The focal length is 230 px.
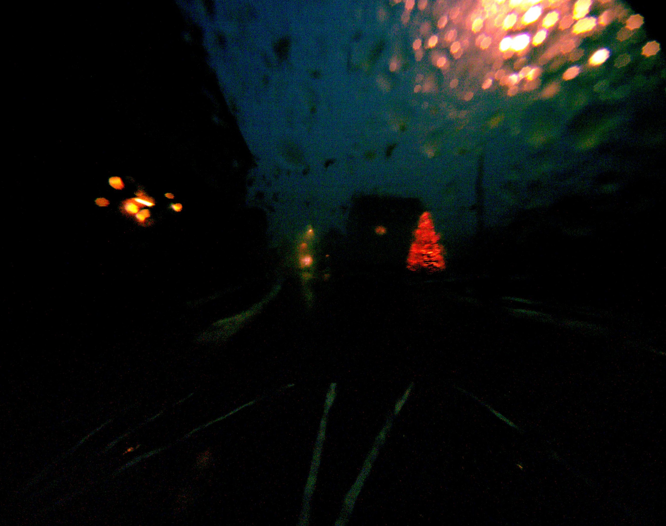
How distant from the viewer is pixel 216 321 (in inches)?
245

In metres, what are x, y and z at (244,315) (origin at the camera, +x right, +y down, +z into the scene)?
(-2.69, 1.49, 7.03)

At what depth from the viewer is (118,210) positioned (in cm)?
566

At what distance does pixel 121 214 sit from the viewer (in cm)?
576

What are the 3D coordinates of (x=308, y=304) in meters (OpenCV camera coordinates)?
(-1.04, 1.54, 9.24)

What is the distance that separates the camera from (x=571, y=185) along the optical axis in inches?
376

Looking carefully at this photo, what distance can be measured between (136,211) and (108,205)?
3.07 feet

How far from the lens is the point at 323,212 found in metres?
13.9

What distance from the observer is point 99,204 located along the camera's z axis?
5312 millimetres

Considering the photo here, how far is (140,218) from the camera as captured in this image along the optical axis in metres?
6.39

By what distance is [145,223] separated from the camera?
21.7 ft

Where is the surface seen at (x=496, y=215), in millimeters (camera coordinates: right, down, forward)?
(862, -268, 1242)

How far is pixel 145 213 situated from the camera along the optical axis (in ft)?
21.7

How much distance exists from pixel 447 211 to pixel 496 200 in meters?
0.23
